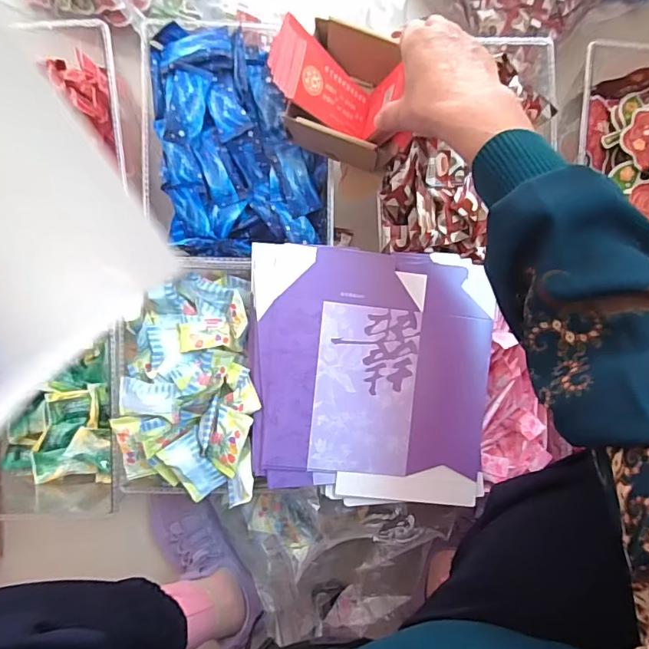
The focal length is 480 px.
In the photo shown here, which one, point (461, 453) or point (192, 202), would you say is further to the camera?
point (192, 202)

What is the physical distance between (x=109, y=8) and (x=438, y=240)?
16.46 inches

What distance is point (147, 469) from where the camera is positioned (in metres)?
0.492

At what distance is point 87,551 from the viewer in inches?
26.28

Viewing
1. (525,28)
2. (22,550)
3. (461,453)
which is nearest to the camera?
(461,453)

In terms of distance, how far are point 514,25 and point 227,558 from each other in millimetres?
652

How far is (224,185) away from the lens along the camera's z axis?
1.696 ft

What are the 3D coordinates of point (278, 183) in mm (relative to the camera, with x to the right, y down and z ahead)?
(-43, -138, 511)

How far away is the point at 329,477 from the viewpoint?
0.457 metres

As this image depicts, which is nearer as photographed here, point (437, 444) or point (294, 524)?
point (437, 444)

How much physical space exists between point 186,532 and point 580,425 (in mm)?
473

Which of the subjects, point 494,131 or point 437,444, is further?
point 437,444

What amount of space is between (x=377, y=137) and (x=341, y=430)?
27.6 cm

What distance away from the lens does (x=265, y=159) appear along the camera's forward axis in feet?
1.653

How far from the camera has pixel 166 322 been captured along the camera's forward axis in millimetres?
522

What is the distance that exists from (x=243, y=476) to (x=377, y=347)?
0.600 feet

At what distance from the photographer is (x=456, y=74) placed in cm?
32.6

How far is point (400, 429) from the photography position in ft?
1.497

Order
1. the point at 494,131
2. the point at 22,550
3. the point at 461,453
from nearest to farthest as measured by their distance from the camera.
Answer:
1. the point at 494,131
2. the point at 461,453
3. the point at 22,550

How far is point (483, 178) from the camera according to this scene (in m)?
0.312

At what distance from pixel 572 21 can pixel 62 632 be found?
0.687 metres

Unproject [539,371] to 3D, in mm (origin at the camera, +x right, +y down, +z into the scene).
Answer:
(135, 31, 282)

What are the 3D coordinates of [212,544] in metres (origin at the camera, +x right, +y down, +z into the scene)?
(-0.126, 0.256, 0.540)
